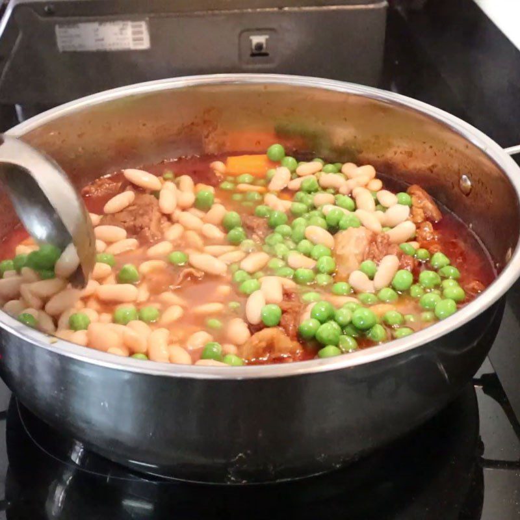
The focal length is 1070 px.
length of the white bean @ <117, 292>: 21 mm.
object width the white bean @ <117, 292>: 9 mm.
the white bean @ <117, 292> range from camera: 539 mm.
